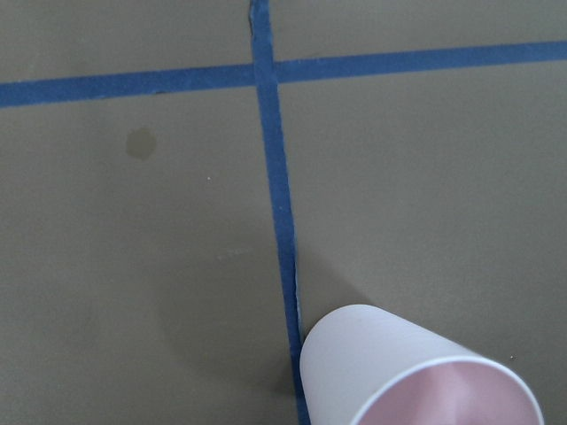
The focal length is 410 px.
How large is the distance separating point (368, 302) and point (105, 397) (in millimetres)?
135

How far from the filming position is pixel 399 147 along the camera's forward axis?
20.8 centimetres

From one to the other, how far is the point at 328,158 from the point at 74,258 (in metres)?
0.125

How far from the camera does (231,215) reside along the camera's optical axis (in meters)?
0.195

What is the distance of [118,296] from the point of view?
18.9 cm

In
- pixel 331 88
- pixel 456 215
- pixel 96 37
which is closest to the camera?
pixel 96 37

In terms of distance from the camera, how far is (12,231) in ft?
0.582

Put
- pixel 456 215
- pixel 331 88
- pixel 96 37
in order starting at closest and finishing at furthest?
pixel 96 37 < pixel 331 88 < pixel 456 215

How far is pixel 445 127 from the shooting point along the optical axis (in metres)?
0.212

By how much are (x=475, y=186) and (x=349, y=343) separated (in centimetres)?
11.2

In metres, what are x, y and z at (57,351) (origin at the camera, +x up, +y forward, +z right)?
(-0.062, 0.186, -0.103)

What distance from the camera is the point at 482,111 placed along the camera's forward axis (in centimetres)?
21.5

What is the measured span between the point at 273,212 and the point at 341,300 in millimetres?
58

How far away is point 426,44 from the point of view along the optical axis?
0.205 metres

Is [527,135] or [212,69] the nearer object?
[212,69]

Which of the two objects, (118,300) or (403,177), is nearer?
(118,300)

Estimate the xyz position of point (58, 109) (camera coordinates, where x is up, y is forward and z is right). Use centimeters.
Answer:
(4.5, 17.6, -9.7)

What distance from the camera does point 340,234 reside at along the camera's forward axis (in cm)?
20.7

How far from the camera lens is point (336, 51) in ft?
0.645

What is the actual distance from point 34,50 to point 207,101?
7.3cm

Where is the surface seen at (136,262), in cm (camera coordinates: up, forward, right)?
(-2.2, 18.9, -6.7)

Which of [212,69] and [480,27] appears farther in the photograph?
[480,27]

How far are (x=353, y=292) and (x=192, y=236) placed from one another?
0.086 m
